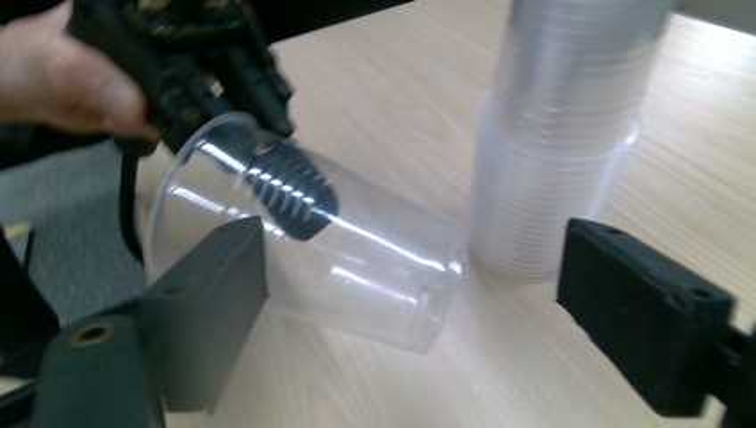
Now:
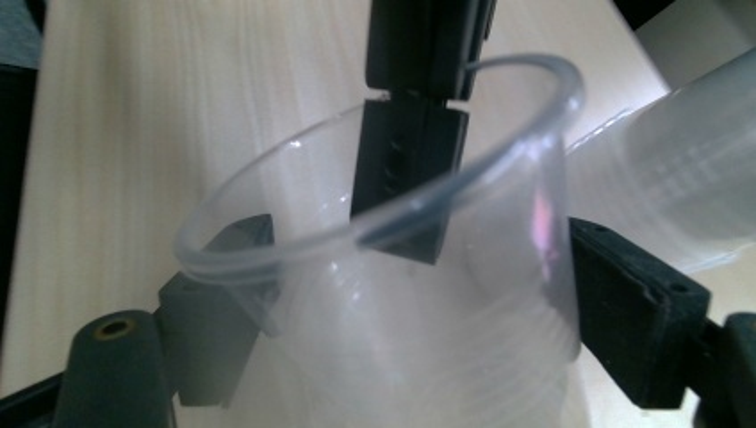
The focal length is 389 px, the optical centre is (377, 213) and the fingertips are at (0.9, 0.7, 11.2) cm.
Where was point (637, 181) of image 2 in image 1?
[511, 139]
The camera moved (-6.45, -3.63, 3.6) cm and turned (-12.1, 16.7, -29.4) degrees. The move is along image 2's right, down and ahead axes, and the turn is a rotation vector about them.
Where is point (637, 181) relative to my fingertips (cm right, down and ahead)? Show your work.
In image 1: (511, 139)
Lens distortion: small
Without the rotation = (511, 139) rotated by (12.1, -16.7, 29.4) degrees = (439, 108)
Shift in x = 439 - 637 = -198 px
Pixels from centre = 439 - 377 = 62 px
Depth = (focal length * move right - pixels from centre * move ahead) / shift = (389 * (-6.45) - 62 * 3.6) / (-198) = (-2509.05 - 223.2) / (-198) = -2732.25 / (-198) = 13.8 cm
Right of the camera = (x - centre x) * depth / focal length = (637 - 377) * 13.8 / 389 = 9.2 cm
Down from the camera = (y - centre y) * depth / focal length = (181 - 213) * 13.8 / 389 = -1.1 cm
From the fingertips = (right, down, depth) - fingertips = (9.2, -1.1, 13.8) - (0.9, 0.7, 11.2) = (8.3, -1.8, 2.6) cm
Between the fingers? no
